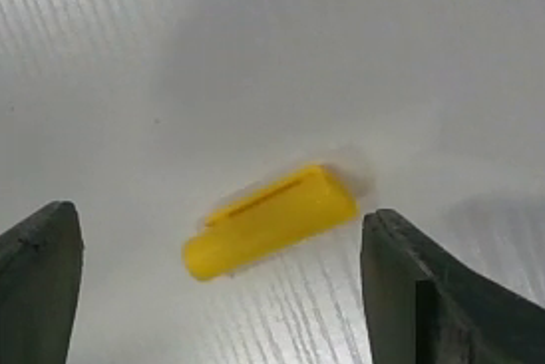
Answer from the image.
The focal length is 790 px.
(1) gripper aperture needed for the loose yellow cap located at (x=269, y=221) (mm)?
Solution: around 15 millimetres
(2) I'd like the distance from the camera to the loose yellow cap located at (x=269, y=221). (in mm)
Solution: around 178 millimetres
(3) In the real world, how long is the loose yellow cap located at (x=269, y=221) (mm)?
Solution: around 47 millimetres
